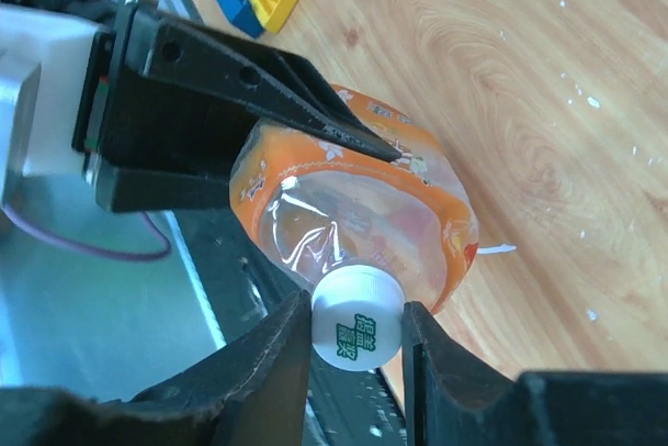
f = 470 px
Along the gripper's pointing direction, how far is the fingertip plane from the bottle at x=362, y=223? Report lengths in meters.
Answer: About 0.034 m.
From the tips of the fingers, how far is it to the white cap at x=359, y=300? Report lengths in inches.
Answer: About 0.5 in.
